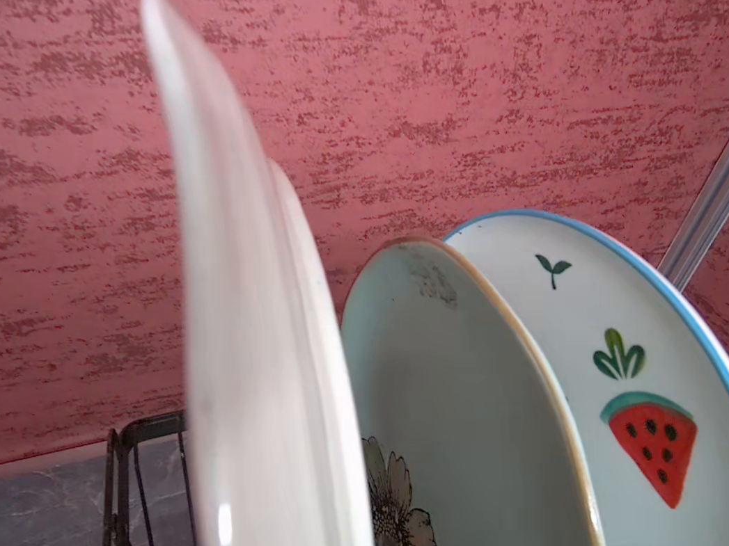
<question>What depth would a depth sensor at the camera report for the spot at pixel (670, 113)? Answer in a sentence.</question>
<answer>Along the camera's viewing axis, the spot at pixel (670, 113) is 22.2 inches out.</answer>
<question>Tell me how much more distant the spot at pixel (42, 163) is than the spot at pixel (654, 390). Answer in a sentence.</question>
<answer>The spot at pixel (42, 163) sits deeper in the scene than the spot at pixel (654, 390), by 7.1 inches.</answer>
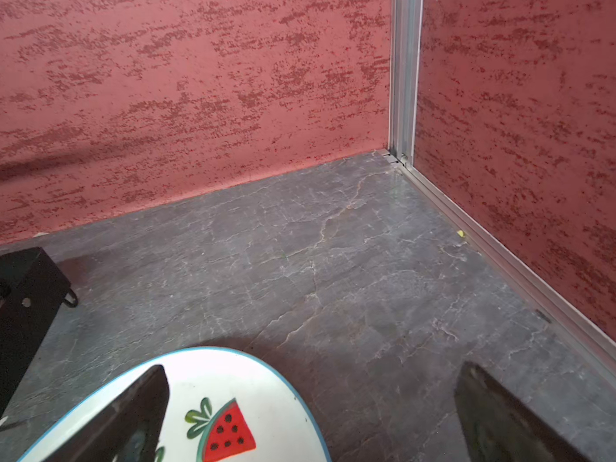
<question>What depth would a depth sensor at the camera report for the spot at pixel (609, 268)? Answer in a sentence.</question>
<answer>Along the camera's viewing axis, the spot at pixel (609, 268) is 10.2 inches out.</answer>
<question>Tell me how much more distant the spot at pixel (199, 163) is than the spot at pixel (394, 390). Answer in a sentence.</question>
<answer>The spot at pixel (199, 163) sits deeper in the scene than the spot at pixel (394, 390), by 10.1 inches.</answer>
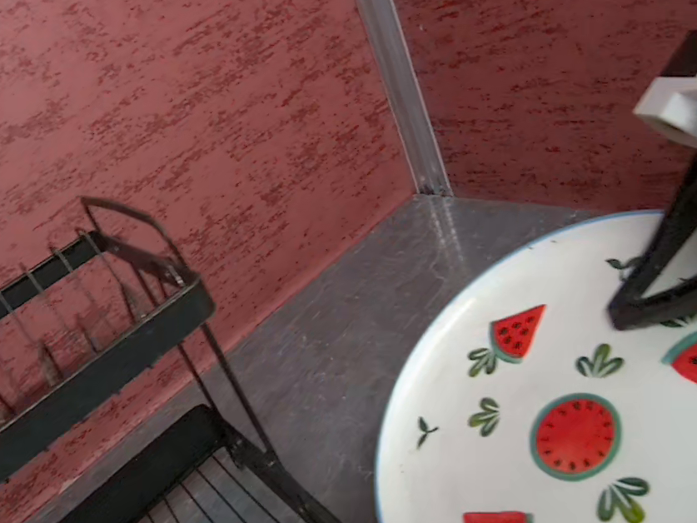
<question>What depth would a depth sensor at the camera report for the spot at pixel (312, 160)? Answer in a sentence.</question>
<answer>Along the camera's viewing axis, the spot at pixel (312, 160) is 29.6 inches out.</answer>
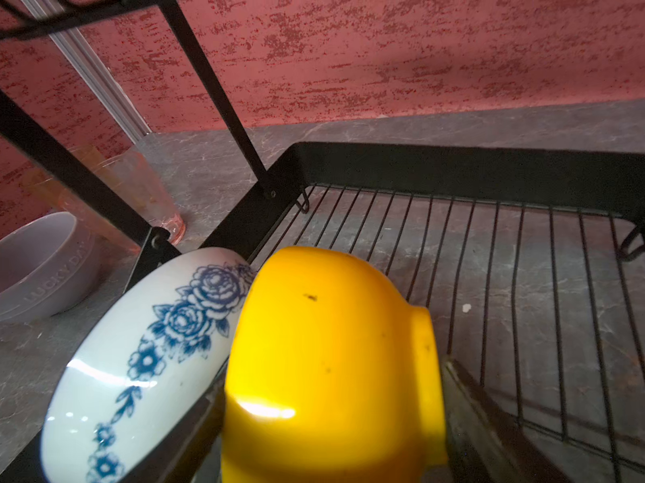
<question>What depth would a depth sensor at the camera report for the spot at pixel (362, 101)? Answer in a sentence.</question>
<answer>Along the camera's viewing axis, the spot at pixel (362, 101) is 16.7 inches out.</answer>
